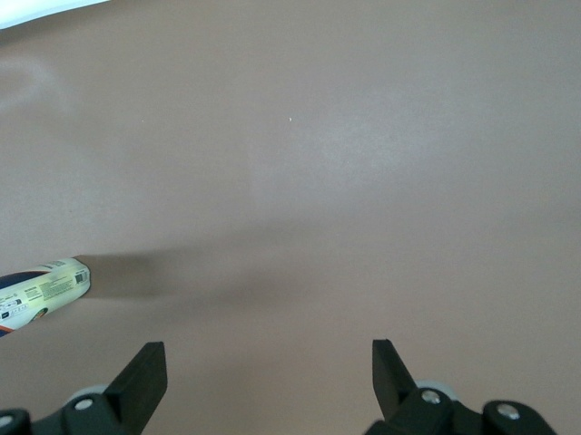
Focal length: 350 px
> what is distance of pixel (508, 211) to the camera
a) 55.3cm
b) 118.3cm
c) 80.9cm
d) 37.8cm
a) 55.3cm
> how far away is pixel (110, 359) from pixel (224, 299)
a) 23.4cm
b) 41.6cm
a) 23.4cm
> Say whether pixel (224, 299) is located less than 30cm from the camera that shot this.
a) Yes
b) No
b) No
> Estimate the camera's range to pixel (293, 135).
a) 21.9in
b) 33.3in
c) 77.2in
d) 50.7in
a) 21.9in
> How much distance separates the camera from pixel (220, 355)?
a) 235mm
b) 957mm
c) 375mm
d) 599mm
d) 599mm
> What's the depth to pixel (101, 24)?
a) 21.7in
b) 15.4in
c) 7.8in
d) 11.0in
a) 21.7in
